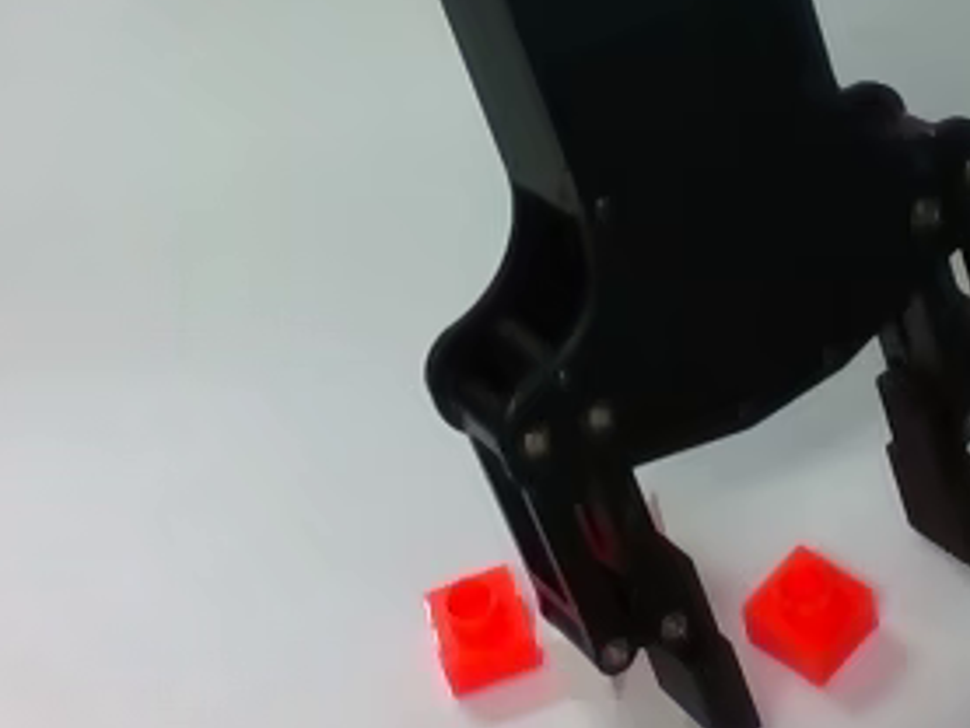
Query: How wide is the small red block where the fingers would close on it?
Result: 19 millimeters
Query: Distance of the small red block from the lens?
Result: 337 millimeters
